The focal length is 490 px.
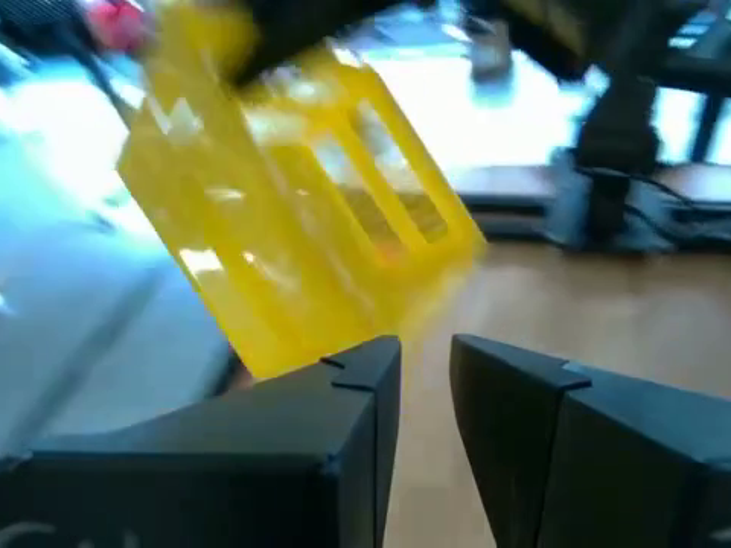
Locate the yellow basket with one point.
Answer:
[293,206]

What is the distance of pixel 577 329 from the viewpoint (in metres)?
0.496

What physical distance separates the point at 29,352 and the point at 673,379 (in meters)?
2.107

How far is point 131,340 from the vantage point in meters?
1.814

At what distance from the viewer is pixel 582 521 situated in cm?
6.1

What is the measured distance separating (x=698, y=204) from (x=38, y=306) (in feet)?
7.575

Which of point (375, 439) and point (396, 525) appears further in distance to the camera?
point (396, 525)

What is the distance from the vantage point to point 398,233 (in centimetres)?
24.8

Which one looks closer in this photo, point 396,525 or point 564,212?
point 396,525

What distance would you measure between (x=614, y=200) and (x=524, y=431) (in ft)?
1.777

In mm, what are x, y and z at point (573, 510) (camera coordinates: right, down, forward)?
(27, 31, 63)

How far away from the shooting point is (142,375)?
167.4 centimetres

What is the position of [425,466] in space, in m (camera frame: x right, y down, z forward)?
(0.052, 0.167, 0.425)

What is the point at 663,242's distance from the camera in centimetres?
54.1

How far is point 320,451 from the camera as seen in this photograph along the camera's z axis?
45 mm

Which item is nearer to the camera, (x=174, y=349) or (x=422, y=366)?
(x=422, y=366)

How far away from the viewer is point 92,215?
256.2cm

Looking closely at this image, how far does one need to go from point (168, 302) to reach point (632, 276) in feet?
5.799
